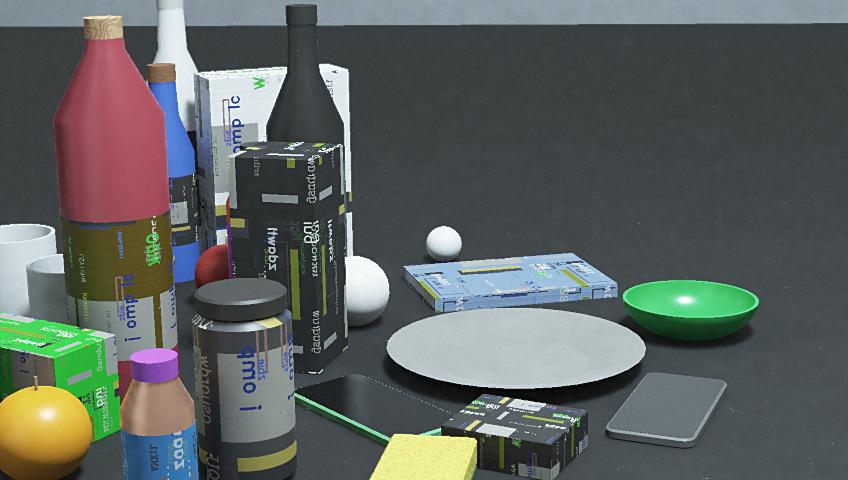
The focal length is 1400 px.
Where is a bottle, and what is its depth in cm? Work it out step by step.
Location: (115, 200)
Opposite edges: (60, 214), (169, 206)
Size in the image = sqrt((169 - 60)**2 + (214 - 206)**2) = 109 px
True size ~ 8.6 cm
Distance = focal length * true size / size in the image = 1400 * 8.6 / 109 = 110.5 cm
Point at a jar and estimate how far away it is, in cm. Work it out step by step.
Location: (244, 380)
Opposite edges: (195, 381), (293, 377)
Size in the image = sqrt((293 - 195)**2 + (381 - 377)**2) = 98 px
True size ~ 6.7 cm
Distance = focal length * true size / size in the image = 1400 * 6.7 / 98 = 95.7 cm
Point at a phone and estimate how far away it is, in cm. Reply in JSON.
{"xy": [667, 410], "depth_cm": 109.7}
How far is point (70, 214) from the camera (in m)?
1.113
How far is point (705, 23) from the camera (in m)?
4.377
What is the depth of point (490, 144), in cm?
231.8
